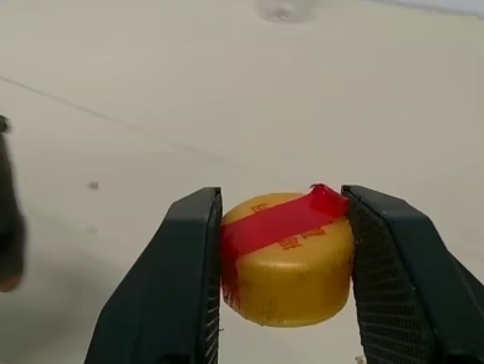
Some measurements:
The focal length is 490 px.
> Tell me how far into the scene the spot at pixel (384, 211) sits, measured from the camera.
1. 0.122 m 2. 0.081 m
2. 0.081 m
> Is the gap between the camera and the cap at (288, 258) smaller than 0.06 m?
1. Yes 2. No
2. No
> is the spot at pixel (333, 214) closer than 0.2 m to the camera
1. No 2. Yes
2. Yes
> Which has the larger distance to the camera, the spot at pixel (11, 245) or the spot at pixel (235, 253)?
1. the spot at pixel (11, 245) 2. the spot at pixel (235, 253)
1. the spot at pixel (11, 245)
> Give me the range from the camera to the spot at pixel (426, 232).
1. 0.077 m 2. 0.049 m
1. 0.077 m
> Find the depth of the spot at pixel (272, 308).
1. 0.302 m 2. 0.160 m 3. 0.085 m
3. 0.085 m
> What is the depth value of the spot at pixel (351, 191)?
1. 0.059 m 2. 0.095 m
2. 0.095 m
